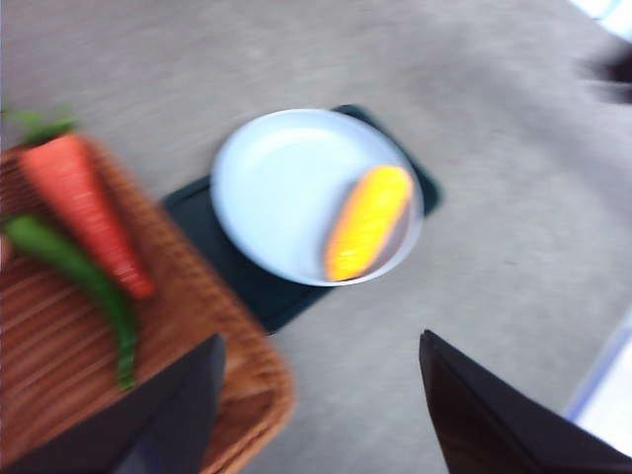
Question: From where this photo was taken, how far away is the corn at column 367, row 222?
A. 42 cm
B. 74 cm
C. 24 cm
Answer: A.

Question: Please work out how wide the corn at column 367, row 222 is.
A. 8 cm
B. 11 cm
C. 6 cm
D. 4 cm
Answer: C.

